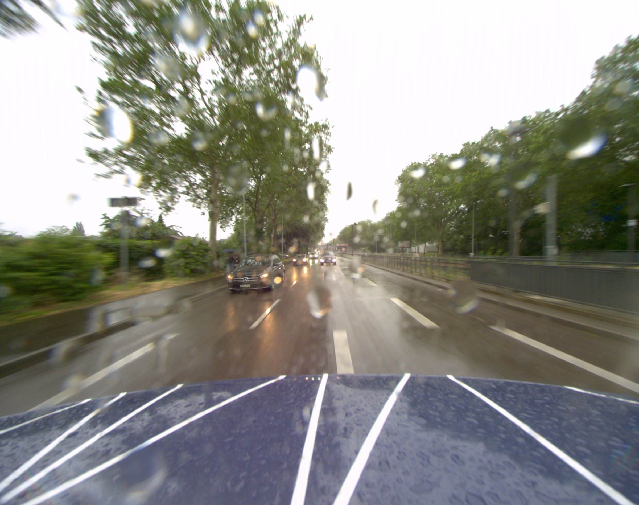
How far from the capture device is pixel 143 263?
54.5ft

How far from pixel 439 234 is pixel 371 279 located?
56.9 meters

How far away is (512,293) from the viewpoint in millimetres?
6532

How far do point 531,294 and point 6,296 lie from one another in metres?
12.6

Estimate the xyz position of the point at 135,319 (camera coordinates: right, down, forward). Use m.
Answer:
(-4.67, 1.69, 6.29)

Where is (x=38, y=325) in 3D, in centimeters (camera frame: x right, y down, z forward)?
(-660, 171, 589)

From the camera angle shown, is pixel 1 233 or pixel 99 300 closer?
pixel 99 300

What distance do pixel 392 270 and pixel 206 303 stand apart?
40.1 feet

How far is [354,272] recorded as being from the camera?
17.4 meters

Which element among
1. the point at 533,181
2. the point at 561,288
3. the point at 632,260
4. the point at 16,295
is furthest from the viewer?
the point at 533,181

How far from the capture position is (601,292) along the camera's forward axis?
4364mm

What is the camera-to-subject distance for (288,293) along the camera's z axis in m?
9.94

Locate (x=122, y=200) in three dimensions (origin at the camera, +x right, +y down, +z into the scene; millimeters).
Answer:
(-6847, -1791, 8652)

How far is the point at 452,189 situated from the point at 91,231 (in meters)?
54.2

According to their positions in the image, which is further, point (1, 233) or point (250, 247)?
point (250, 247)

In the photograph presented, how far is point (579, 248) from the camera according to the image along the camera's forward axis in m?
32.4

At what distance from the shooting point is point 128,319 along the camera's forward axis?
6.27m

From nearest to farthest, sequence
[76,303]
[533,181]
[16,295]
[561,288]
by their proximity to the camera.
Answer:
[561,288] → [16,295] → [76,303] → [533,181]

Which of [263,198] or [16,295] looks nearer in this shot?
[16,295]

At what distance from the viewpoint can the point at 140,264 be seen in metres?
16.5

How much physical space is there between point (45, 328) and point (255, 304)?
471 cm

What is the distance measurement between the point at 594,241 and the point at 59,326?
1987 inches

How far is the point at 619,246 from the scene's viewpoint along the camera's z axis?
2827 cm
